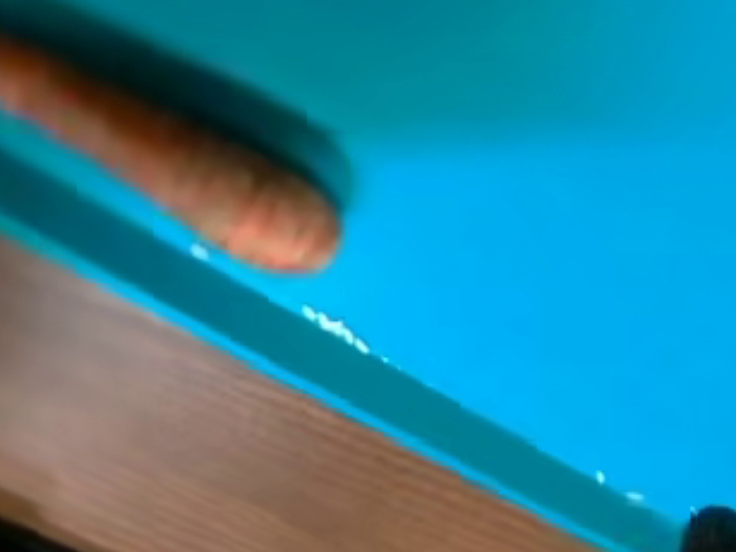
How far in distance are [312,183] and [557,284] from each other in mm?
80

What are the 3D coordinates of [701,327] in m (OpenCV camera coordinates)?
(0.101, 0.016, 0.246)

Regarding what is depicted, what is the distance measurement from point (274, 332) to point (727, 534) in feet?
0.56

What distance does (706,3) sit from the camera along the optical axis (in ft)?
0.61

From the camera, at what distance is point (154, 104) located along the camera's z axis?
19.5cm

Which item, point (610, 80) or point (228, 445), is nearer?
point (610, 80)

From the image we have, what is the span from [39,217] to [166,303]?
44mm

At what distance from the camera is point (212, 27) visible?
19.0cm

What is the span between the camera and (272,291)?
0.24 m

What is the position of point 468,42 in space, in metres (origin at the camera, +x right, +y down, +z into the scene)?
(0.024, -0.057, 0.191)

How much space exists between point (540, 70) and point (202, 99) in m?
0.09

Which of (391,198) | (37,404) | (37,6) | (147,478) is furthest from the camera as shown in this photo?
(147,478)

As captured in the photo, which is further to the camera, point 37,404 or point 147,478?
point 147,478

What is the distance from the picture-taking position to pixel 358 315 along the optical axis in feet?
0.82

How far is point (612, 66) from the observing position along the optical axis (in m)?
0.20

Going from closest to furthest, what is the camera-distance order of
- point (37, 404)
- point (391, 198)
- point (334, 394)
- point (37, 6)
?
point (37, 6), point (391, 198), point (334, 394), point (37, 404)

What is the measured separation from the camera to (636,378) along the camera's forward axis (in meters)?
0.26

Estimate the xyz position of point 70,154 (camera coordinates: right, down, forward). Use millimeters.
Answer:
(-84, -34, 213)

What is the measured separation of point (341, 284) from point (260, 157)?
55 millimetres

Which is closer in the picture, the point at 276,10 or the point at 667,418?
the point at 276,10

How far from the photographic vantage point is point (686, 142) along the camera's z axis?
0.681 feet

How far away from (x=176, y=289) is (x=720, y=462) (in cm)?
20.0

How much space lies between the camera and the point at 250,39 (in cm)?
19.2
